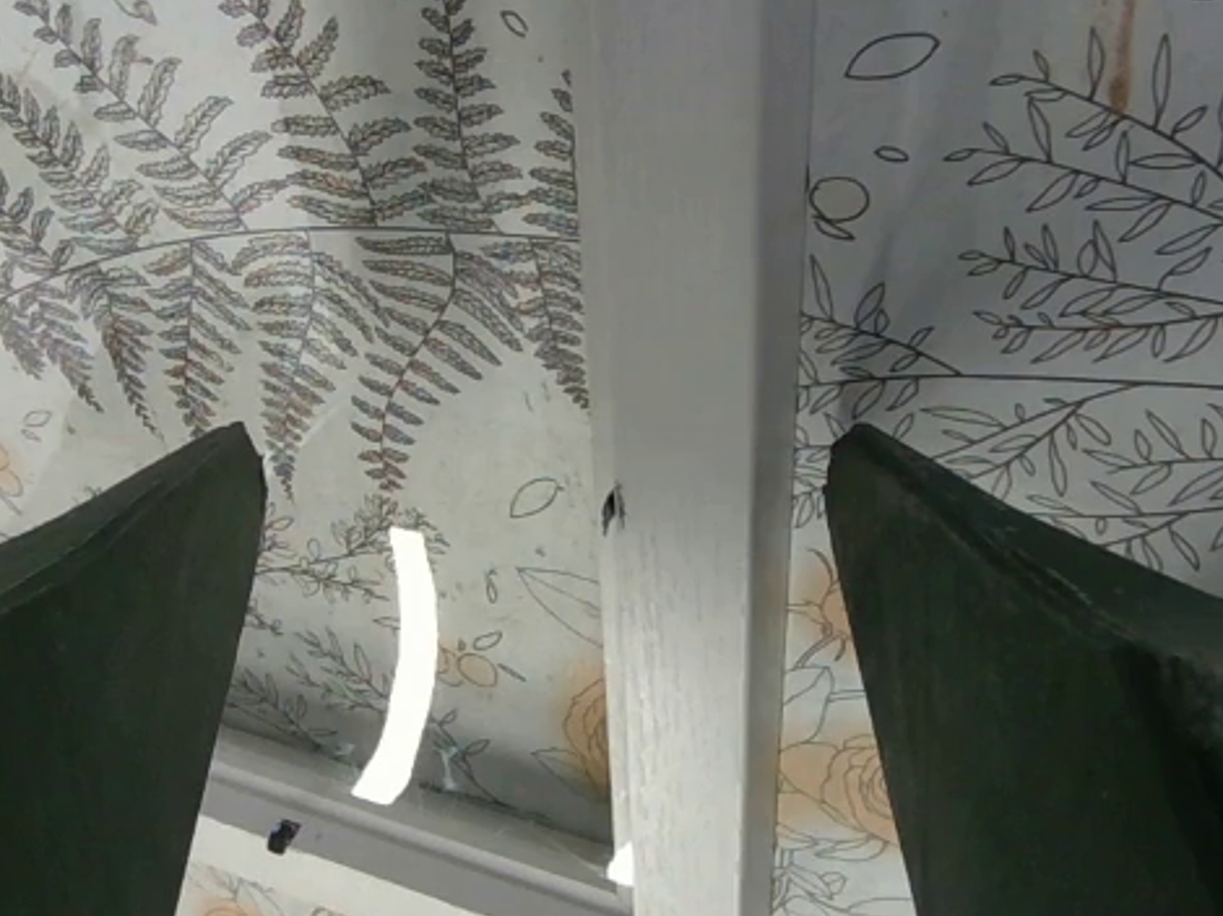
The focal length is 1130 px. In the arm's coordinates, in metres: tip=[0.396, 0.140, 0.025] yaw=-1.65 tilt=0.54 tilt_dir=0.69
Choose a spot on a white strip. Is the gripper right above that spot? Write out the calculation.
White strip: pixel (386, 774)
Going straight down, the gripper lands at: (595, 375)
Offset right in the picture: about -0.045 m
Offset up in the picture: about -0.110 m
Picture right, in the arm's axes = (cos(yaw), sin(yaw)) = (cos(-1.65), sin(-1.65)) = (-0.079, -0.997)
Picture up, in the arm's axes = (-sin(yaw), cos(yaw)) = (0.997, -0.079)
Move = offset right * picture right + offset up * picture up = -0.045 * (-0.079, -0.997) + (-0.110) * (0.997, -0.079) = (-0.106, 0.054) m
Goal = tip + move = (0.396, 0.140) + (-0.106, 0.054) = (0.290, 0.194) m
Length of the move = sqrt((-0.106)^2 + 0.054^2) = 0.119 m
Lined up (within 0.02 m)? 0.119 >= 0.02, so no
